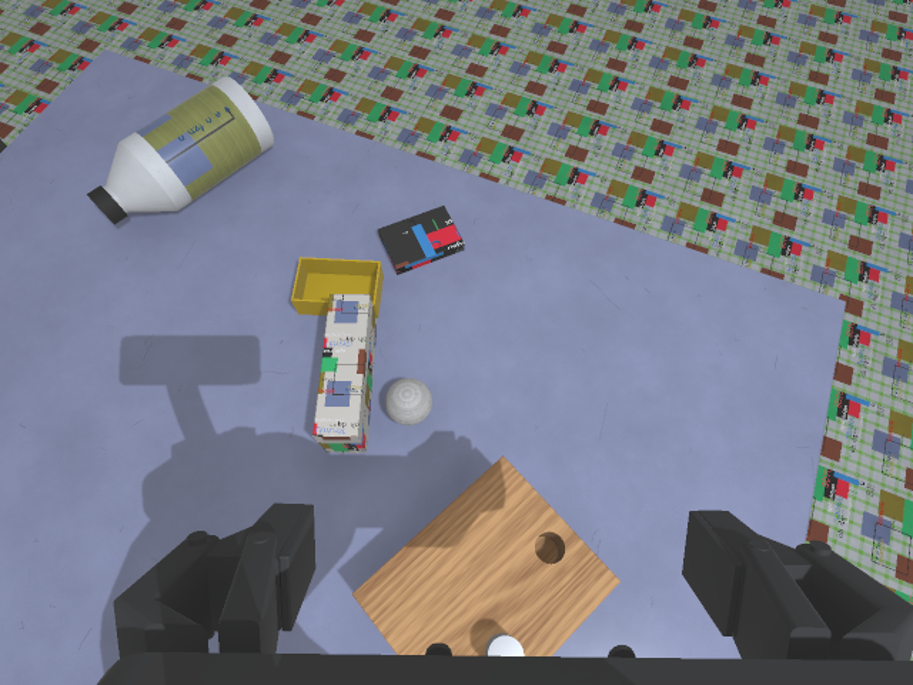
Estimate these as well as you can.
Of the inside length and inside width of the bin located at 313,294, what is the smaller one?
approx. 37 millimetres
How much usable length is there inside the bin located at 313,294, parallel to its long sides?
approx. 63 millimetres
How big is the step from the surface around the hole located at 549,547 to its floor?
approx. 28 millimetres
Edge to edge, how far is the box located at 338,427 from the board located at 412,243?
approx. 47 millimetres
